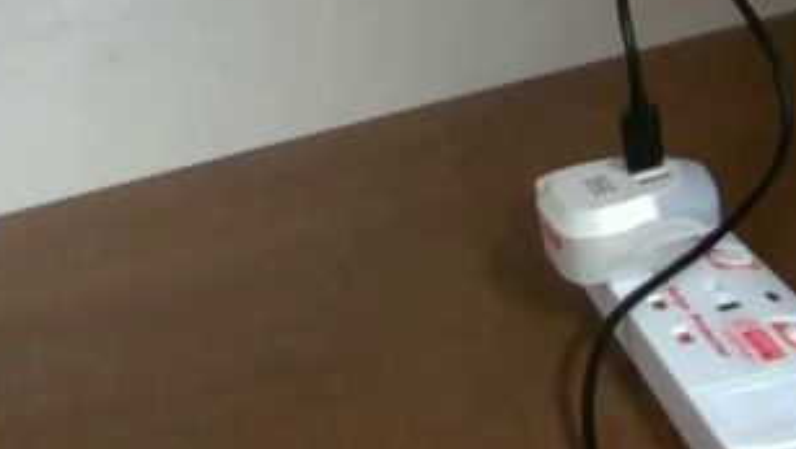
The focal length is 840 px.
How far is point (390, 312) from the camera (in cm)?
41.9
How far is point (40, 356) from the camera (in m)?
0.460
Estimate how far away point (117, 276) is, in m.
0.518
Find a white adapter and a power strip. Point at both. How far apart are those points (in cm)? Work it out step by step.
White adapter: pixel (620, 219), depth ~ 34.5 cm
Power strip: pixel (781, 403), depth ~ 27.7 cm
Offset in the image plane ~ 6.6 cm
Depth offset = 34.5 - 27.7 = 6.8 cm
Distance = sqrt(offset in the image plane**2 + depth offset**2) = sqrt(6.6**2 + 6.8**2) = 9.5 cm
